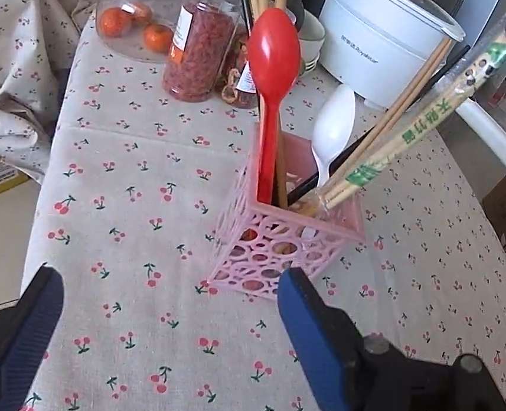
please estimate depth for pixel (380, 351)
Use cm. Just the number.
8.2
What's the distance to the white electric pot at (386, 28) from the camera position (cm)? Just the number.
43.6
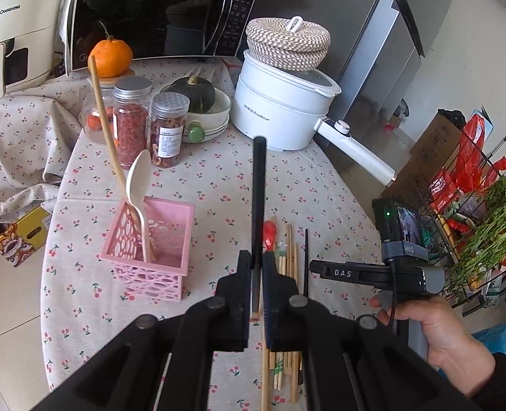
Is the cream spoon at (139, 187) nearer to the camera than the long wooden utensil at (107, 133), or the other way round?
long wooden utensil
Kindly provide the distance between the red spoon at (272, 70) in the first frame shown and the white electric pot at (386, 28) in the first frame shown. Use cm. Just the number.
37.2
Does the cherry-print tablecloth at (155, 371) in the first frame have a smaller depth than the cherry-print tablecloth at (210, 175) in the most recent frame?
yes
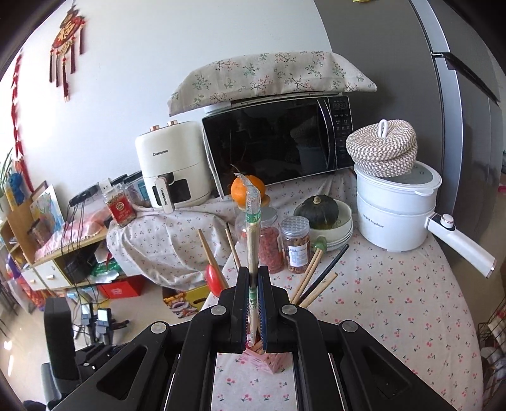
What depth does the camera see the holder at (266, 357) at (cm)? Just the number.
19.1
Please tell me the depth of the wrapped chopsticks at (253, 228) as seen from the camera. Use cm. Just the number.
9.2
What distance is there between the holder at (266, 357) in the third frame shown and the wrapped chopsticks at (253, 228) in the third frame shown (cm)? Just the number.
18.7
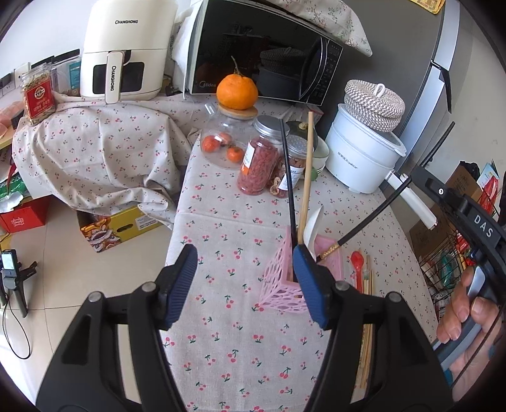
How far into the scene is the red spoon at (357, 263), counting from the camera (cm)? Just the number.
31.5
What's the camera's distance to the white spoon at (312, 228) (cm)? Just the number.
18.6
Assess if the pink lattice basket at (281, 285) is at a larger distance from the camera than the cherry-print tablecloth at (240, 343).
no
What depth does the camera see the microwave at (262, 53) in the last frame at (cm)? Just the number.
37.8
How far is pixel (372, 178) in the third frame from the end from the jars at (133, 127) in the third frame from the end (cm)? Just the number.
131.4
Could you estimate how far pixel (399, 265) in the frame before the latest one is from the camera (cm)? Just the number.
34.8
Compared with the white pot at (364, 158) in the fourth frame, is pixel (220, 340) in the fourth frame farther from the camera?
no
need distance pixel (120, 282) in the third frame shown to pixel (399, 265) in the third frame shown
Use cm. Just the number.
115.6
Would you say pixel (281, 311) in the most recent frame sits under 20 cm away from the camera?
no
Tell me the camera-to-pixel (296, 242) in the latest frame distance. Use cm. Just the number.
20.8
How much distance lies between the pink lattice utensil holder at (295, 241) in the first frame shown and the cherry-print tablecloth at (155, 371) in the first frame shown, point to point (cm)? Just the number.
12.0
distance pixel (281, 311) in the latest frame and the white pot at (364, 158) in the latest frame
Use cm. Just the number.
38.9
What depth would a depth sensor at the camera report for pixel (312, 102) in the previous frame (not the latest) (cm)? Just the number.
46.2
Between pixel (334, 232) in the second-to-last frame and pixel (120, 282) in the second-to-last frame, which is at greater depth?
pixel (120, 282) in the second-to-last frame
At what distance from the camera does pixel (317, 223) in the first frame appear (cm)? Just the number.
20.1
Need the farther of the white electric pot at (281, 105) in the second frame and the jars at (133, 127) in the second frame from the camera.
white electric pot
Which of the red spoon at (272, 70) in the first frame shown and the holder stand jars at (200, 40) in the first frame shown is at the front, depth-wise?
red spoon
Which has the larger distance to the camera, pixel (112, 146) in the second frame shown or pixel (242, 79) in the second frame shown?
pixel (242, 79) in the second frame shown
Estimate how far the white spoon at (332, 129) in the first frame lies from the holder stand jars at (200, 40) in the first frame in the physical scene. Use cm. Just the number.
18.1
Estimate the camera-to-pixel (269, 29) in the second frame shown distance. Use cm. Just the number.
31.2
